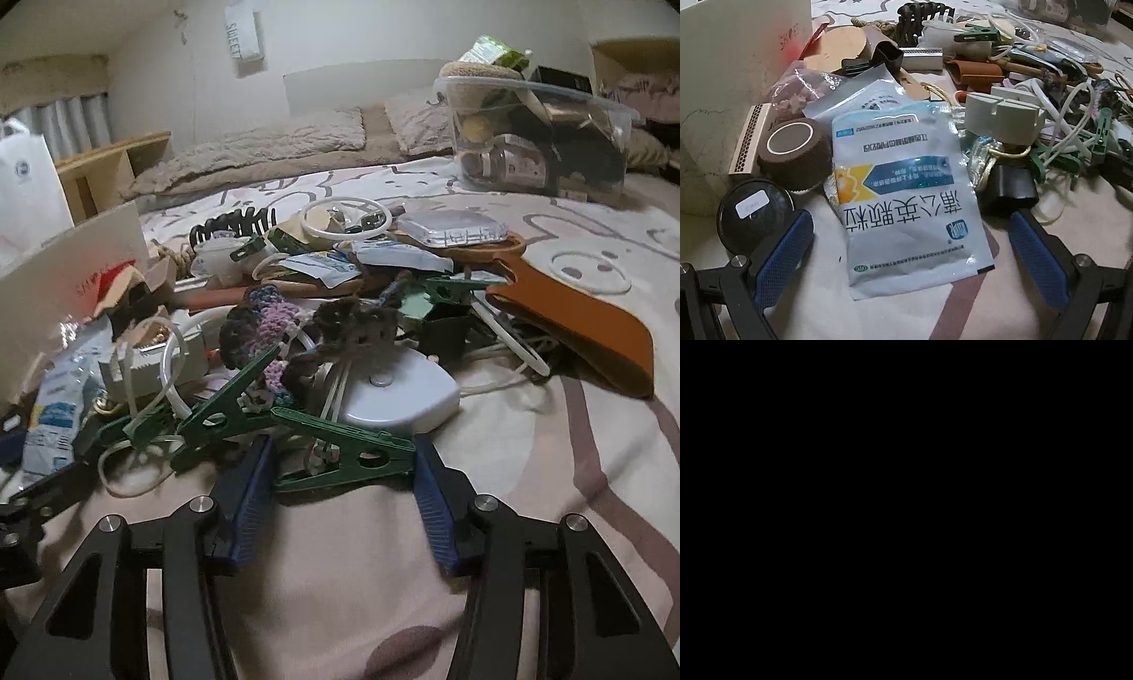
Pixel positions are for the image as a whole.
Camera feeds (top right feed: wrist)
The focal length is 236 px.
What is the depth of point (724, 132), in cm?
10.4
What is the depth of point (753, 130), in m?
0.13
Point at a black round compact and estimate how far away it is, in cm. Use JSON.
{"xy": [753, 214], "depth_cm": 9.5}
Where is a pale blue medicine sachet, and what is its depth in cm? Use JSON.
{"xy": [907, 207], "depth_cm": 10.2}
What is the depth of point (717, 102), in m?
0.10
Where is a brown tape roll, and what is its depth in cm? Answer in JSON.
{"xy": [793, 153], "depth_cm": 11.3}
